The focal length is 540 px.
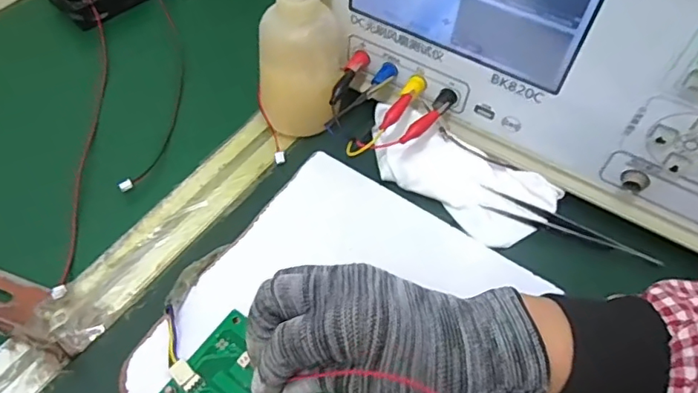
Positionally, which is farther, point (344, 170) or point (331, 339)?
point (344, 170)

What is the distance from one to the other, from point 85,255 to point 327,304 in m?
0.207

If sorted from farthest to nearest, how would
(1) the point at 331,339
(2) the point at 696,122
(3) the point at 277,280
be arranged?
1. (2) the point at 696,122
2. (3) the point at 277,280
3. (1) the point at 331,339

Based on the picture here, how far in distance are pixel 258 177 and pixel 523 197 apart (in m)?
0.194

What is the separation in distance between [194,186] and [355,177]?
0.399 ft

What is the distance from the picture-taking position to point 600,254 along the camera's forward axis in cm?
38.2

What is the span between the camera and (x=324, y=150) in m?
0.410

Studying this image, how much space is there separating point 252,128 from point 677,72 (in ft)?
0.941

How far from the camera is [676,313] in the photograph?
0.289m

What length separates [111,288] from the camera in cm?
34.7

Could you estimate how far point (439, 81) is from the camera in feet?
1.321

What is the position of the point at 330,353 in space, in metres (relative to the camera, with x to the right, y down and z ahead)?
(-0.010, 0.074, 0.254)

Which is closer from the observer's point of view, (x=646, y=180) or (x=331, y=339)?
(x=331, y=339)

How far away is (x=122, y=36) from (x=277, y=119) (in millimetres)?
202

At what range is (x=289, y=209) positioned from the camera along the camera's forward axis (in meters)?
0.373

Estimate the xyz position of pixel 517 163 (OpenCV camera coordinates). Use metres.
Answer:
(0.121, -0.024, 0.406)

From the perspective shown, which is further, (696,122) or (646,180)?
(646,180)

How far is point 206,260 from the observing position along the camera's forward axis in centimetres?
34.8

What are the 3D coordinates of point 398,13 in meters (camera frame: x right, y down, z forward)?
(0.033, -0.129, 0.382)

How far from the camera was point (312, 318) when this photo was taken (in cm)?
26.0

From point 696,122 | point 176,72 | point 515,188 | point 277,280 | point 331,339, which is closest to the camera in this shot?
point 331,339

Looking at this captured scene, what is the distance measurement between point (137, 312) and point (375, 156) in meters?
0.202

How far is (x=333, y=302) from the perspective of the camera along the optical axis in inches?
10.23
